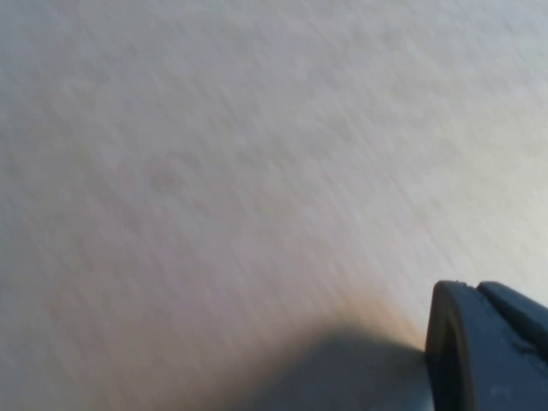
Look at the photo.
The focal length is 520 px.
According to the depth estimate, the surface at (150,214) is 10.3 centimeters from the camera.
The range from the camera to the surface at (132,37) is 12.2 centimeters.
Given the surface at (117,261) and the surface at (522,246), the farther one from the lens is the surface at (522,246).
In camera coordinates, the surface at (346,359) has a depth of 10.6 centimeters.
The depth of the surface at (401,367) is 11.0 centimeters.
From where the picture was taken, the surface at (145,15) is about 12.7 centimeters away.
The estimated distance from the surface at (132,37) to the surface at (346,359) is 8.7 centimeters.
